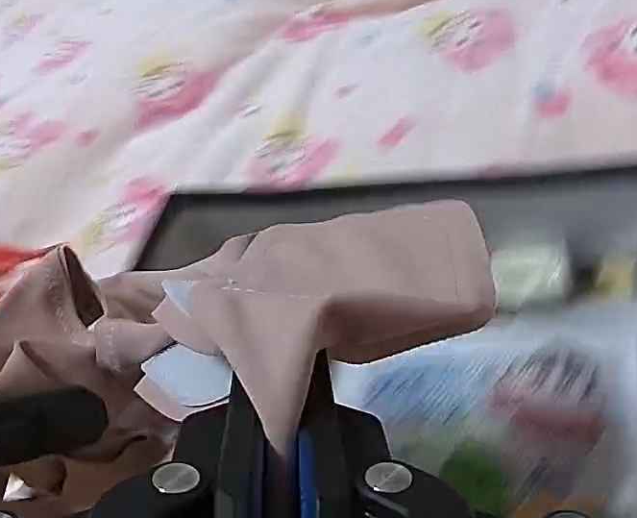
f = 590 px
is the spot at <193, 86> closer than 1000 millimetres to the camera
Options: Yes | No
Yes
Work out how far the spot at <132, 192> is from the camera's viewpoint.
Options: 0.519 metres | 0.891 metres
0.519 metres
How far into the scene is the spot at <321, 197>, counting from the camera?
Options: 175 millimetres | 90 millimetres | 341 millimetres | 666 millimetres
341 millimetres
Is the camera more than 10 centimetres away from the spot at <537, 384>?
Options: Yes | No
Yes
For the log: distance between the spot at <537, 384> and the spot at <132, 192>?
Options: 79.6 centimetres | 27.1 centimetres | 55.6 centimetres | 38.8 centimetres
38.8 centimetres
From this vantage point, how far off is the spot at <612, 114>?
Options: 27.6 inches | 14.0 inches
14.0 inches
